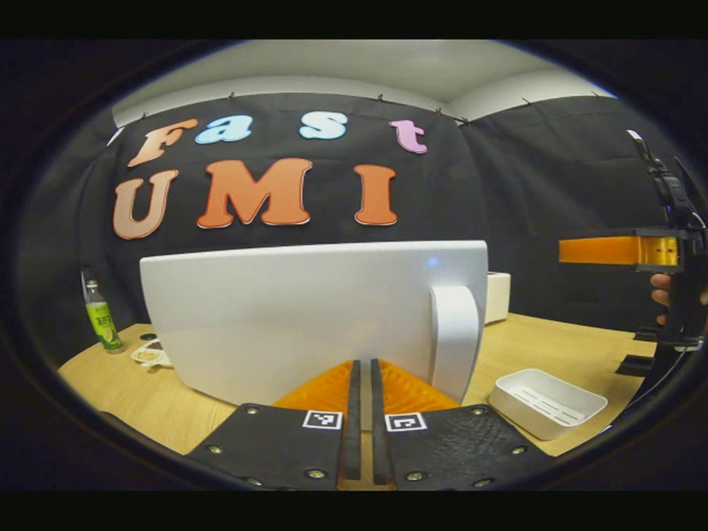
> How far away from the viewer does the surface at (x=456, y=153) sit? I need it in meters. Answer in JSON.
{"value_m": 1.108}
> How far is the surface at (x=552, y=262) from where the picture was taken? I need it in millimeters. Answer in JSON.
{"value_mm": 709}
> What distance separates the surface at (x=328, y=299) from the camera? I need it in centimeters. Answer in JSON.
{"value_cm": 14.7}
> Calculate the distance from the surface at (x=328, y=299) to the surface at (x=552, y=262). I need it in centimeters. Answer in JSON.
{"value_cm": 99.4}
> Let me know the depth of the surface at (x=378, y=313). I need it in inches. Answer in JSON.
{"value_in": 5.7}
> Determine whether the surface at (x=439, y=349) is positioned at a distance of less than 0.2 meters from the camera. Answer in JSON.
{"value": true}
